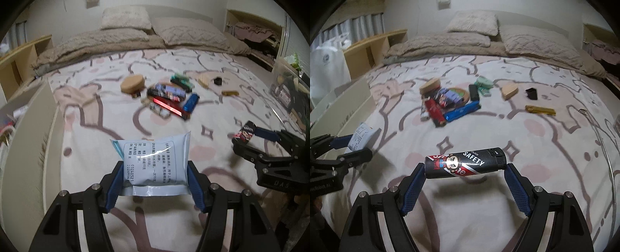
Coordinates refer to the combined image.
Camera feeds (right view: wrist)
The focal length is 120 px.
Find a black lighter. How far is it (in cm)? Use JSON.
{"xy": [465, 165], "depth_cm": 10.8}
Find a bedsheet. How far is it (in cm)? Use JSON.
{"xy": [484, 132], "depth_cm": 19.6}
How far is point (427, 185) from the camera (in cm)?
13.8
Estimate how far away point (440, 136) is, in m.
0.196
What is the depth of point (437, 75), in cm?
40.5
